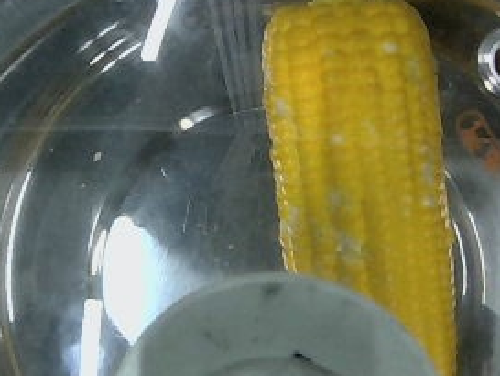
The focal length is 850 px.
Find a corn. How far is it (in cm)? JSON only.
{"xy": [352, 107], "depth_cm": 23.1}
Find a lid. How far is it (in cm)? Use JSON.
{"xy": [46, 171], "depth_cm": 27.8}
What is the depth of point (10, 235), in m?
0.276
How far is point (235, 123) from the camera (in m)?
0.292
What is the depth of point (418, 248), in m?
0.237
